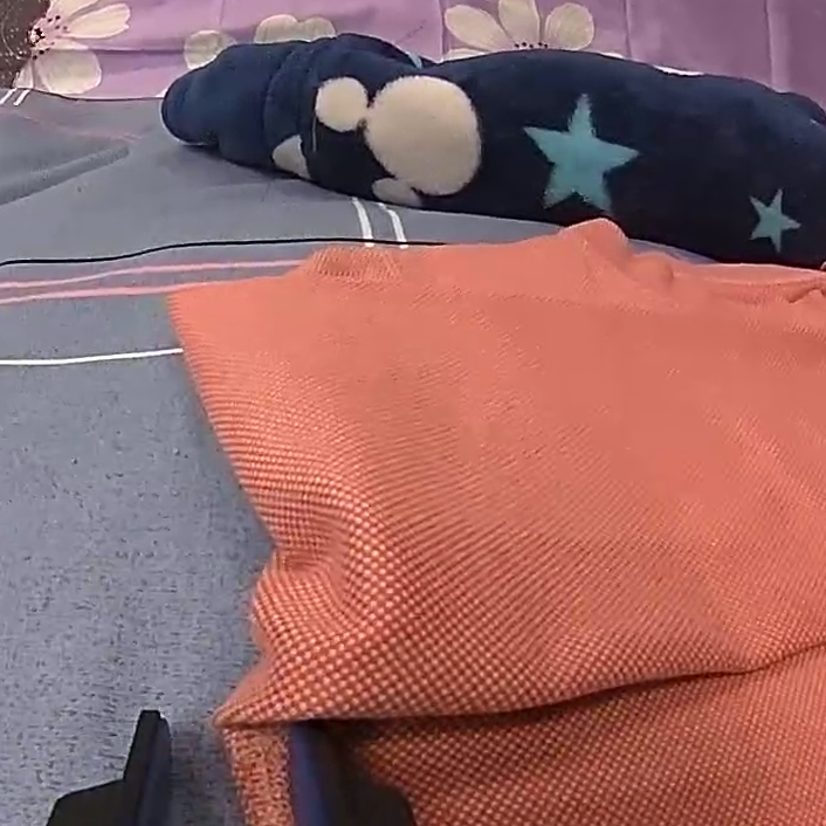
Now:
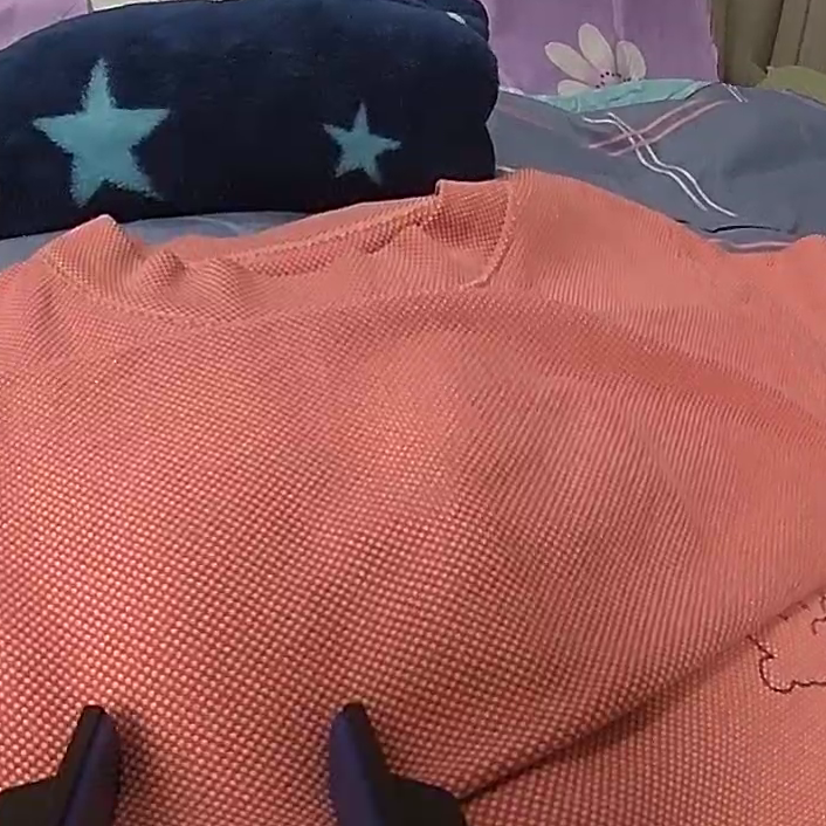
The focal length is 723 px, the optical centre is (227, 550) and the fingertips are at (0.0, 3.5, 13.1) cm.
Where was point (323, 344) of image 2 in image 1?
[781, 351]
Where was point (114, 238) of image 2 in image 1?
[618, 237]
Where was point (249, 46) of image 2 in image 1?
[702, 120]
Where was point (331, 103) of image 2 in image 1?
[758, 183]
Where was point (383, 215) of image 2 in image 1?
[792, 277]
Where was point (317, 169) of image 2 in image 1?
[739, 229]
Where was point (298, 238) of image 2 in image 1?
[741, 278]
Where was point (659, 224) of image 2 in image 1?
out of view
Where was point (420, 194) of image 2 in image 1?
[804, 266]
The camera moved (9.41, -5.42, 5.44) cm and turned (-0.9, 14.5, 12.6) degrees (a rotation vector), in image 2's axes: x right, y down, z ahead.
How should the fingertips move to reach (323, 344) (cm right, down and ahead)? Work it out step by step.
In image 1: (781, 351)
Lens distortion: too large to triangulate
Depth ~ 17.3 cm
Right of the camera ~ 2.4 cm
Down from the camera ~ -5.1 cm
Offset = (right, down, depth) - fingertips = (2.4, -5.1, 17.3) - (0.0, 3.5, 13.1) = (2.4, -8.6, 4.2) cm
Between the fingers? no
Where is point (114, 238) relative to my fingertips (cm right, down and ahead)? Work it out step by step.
In image 1: (618, 237)
Lens distortion: too large to triangulate
Depth ~ 20.1 cm
Right of the camera ~ -3.4 cm
Down from the camera ~ -9.4 cm
Offset = (right, down, depth) - fingertips = (-3.4, -9.4, 20.1) - (0.0, 3.5, 13.1) = (-3.4, -12.9, 7.0) cm
Between the fingers? no
